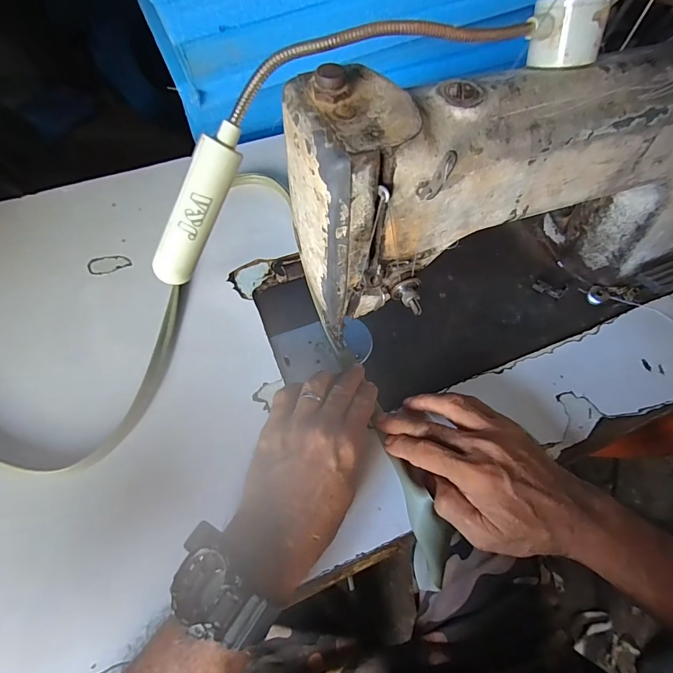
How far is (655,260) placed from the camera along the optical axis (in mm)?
399

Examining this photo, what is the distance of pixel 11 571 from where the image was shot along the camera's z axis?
0.295 metres

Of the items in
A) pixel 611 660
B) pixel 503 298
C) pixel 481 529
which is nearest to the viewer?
pixel 481 529

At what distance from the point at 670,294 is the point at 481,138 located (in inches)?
14.48

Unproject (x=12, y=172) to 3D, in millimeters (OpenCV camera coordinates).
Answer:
(-647, -329, 806)

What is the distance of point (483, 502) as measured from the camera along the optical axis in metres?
0.274

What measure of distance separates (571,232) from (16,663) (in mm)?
597

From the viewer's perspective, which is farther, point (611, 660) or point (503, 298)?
point (611, 660)

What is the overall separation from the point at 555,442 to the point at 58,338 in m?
0.494

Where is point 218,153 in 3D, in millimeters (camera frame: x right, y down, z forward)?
(-59, -93, 200)

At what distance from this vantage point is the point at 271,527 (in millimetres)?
248

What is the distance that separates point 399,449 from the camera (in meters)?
0.314

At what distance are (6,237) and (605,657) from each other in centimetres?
136.0

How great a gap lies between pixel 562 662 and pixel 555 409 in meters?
0.301

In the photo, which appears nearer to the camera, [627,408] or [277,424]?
[277,424]

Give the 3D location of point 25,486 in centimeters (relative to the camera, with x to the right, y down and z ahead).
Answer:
(-25.1, 12.1, 32.3)

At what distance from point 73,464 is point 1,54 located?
6.748 feet

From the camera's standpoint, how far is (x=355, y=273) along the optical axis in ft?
0.808

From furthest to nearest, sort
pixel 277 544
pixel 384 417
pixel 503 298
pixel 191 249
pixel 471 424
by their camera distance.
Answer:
pixel 503 298
pixel 384 417
pixel 471 424
pixel 277 544
pixel 191 249

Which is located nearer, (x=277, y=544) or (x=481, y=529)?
(x=277, y=544)

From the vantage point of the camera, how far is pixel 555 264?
44.2cm

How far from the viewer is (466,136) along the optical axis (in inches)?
7.83

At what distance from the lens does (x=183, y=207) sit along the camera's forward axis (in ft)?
0.678
